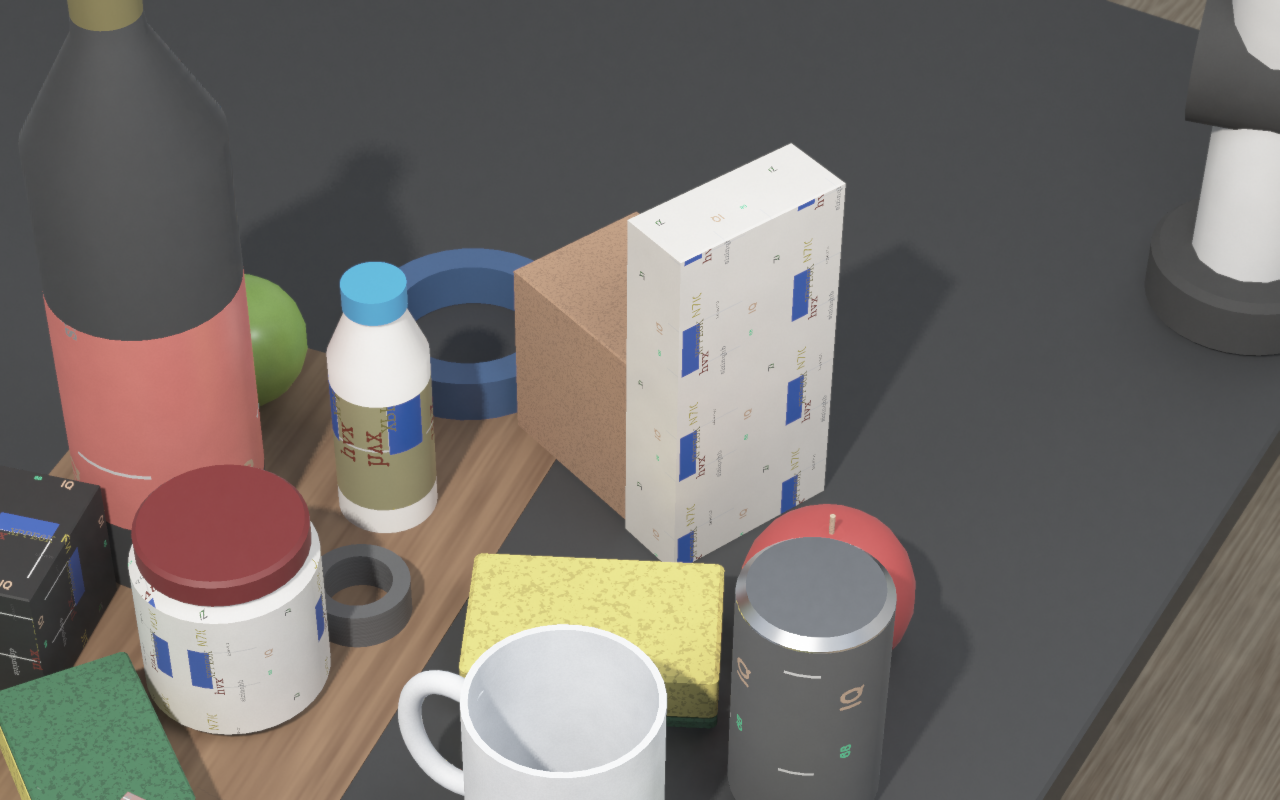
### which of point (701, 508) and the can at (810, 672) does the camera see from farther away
Point (701, 508) is more distant.

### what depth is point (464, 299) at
About 1.48 metres from the camera.

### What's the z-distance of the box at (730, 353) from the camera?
1.27 metres.

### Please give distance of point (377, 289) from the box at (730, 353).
That's roughly 0.16 metres.

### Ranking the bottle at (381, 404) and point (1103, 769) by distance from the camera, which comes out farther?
Farther: point (1103, 769)

